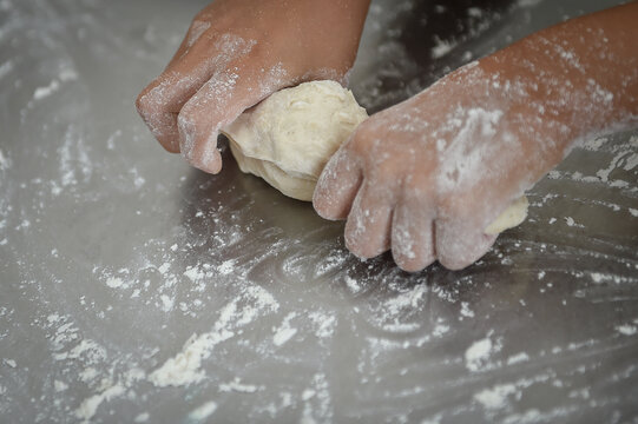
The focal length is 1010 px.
Q1. Give an estimate of the overall length of the ball of dough at (309, 140). Roughly is fine.
A1. 140 millimetres

Q2. How far back from the lens is the ball of dough at (309, 140)? Roughly is fine.
A2. 461 millimetres

